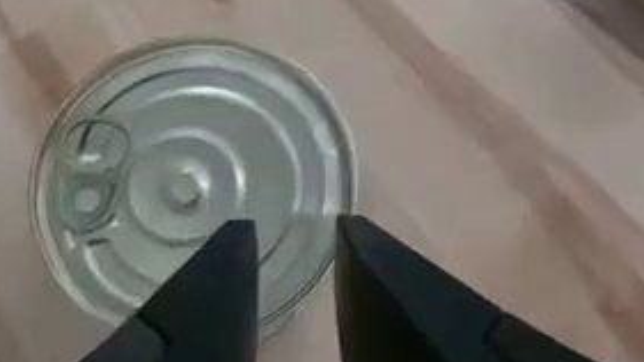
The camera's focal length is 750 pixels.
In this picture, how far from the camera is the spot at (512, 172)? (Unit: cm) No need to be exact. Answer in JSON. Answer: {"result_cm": 24}
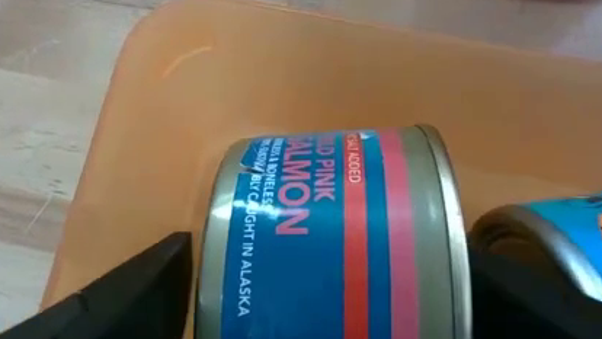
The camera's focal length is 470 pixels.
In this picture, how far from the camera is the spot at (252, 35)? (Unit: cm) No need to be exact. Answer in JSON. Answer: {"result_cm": 11}
